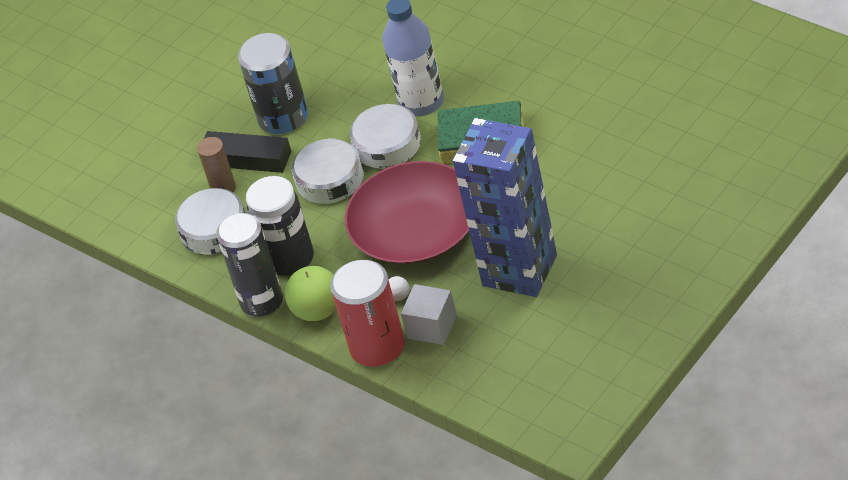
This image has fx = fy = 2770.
range to the ball seen at [399, 288] - 3.25 metres
depth at the jar seen at [281, 223] - 3.26 metres
the bottle seen at [411, 60] z-depth - 3.40 metres
depth to the can seen at [327, 171] - 3.39 metres
range to the point at [492, 126] - 3.13 metres
